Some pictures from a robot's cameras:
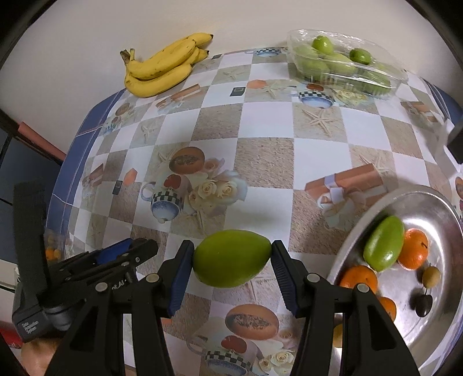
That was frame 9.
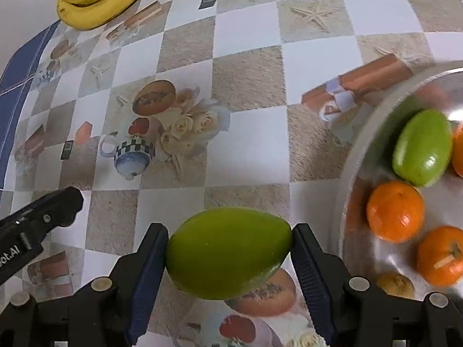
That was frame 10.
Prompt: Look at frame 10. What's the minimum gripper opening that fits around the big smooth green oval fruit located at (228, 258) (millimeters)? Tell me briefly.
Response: roughly 48 mm

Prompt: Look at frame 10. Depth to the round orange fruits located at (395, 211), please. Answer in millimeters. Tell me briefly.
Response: The round orange fruits located at (395, 211) sits about 135 mm away.

